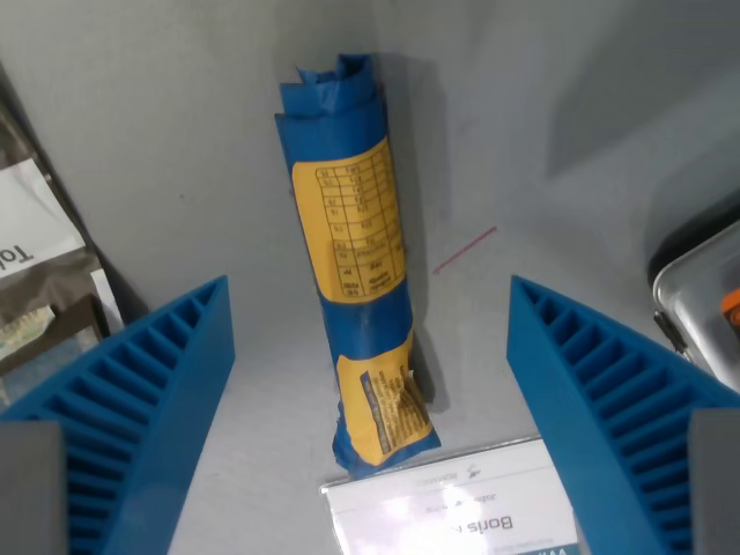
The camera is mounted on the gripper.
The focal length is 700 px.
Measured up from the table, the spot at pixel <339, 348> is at 3 centimetres.
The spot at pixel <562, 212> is 0 centimetres above the table.
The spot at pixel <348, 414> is 3 centimetres above the table.
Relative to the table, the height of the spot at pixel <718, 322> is 2 centimetres.
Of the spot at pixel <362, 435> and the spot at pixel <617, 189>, the spot at pixel <617, 189> is lower.
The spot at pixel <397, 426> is 3 centimetres above the table.
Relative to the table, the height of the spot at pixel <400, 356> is 3 centimetres.
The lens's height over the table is 24 centimetres.
